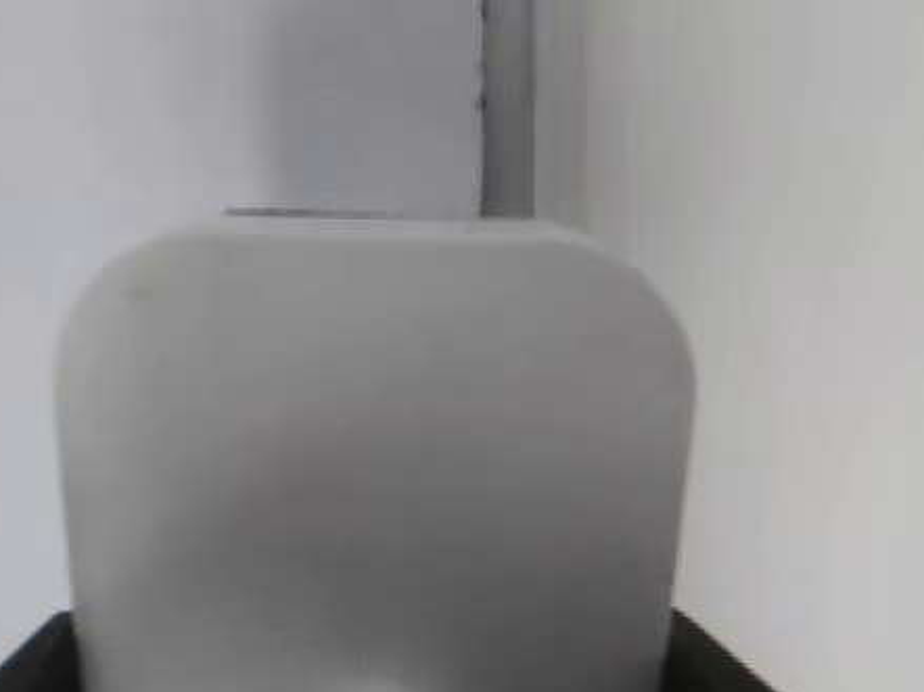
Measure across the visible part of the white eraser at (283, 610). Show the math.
Real size ≈ 6.3 cm
Edge pixels: (74, 610), (667, 610)
Apparent size = 667 - 74 = 593 px
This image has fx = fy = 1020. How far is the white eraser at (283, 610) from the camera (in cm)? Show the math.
Distance from the camera = focal length × real size / apparent size = 1020 × 6.3 / 593 = 10.8 cm
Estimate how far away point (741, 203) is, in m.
0.290
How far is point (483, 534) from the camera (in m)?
0.105
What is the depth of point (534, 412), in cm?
10.1
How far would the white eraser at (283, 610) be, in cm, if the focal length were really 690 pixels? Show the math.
Distance from the camera = focal length × real size / apparent size = 690 × 6.3 / 593 = 7.3 cm
